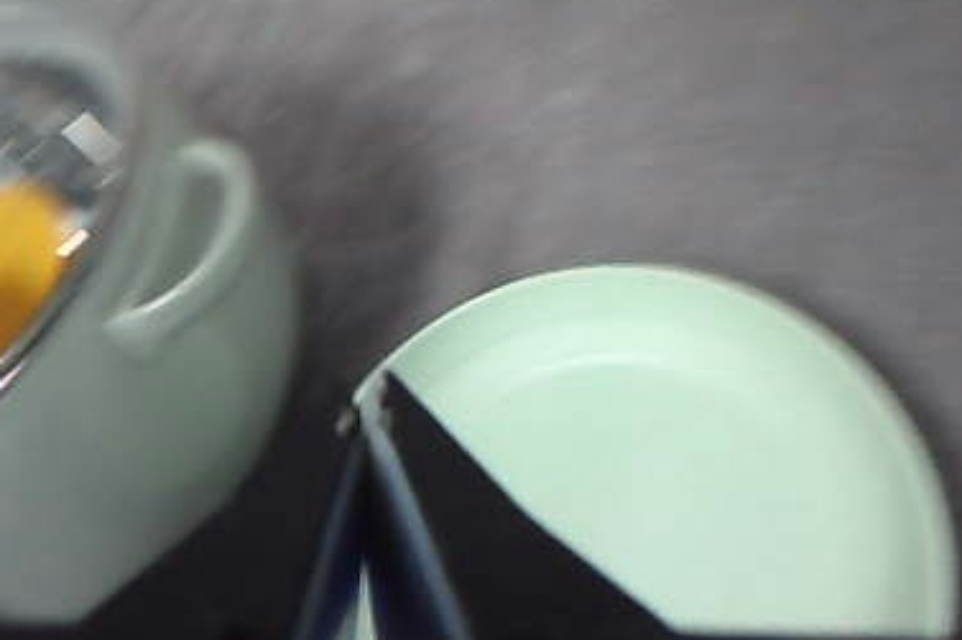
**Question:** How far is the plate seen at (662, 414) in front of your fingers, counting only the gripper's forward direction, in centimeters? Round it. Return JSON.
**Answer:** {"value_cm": 21}

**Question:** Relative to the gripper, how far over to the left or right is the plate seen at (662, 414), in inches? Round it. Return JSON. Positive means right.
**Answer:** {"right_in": 4}

